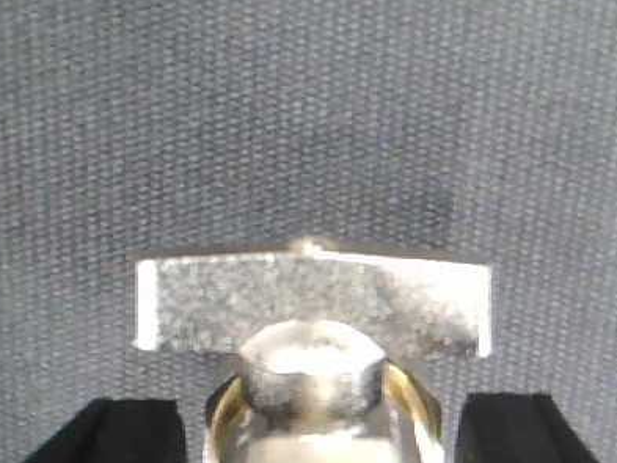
pixel of the valve: (311, 319)
